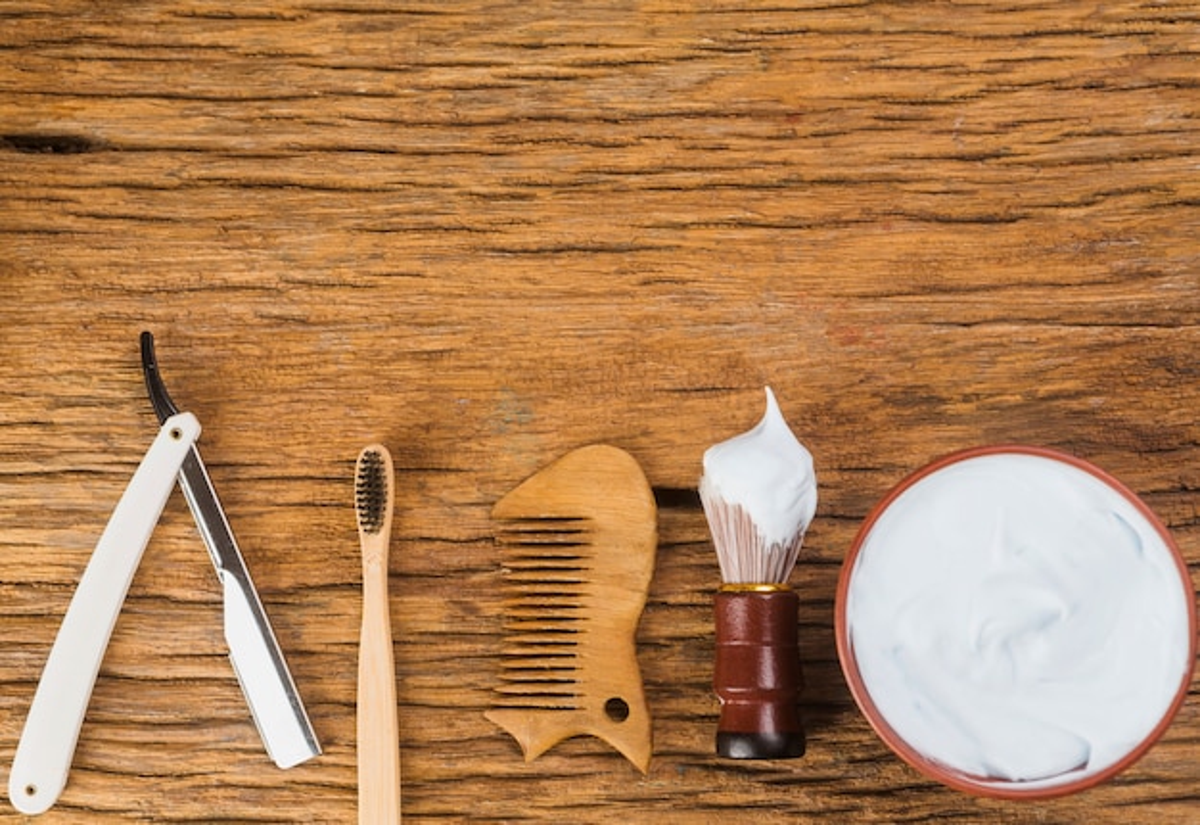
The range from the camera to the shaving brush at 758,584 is 66.4 cm.
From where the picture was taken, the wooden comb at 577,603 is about 70.0 cm away.
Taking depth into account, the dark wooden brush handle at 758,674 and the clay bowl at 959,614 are 7.6 cm apart.
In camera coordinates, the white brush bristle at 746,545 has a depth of 66.5 cm.
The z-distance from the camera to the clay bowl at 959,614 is 61.9 cm.
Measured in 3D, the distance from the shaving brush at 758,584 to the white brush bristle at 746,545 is 1.4 cm.
